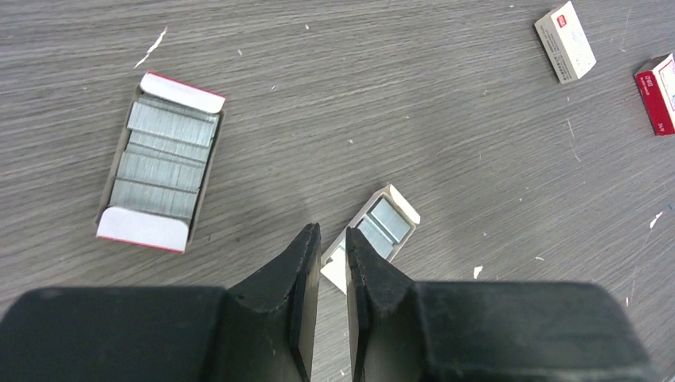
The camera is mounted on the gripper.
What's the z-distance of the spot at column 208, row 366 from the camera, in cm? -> The camera is 3.2 cm from the spot at column 208, row 366.
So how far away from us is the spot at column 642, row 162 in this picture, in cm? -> Close to 32.9 cm.
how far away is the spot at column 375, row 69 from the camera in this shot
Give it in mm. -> It's 215 mm away.
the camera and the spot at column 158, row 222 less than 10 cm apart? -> No.
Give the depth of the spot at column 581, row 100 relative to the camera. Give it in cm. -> Around 29.3 cm.
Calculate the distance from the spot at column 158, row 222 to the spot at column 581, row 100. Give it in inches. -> Around 13.2 in, point to point.
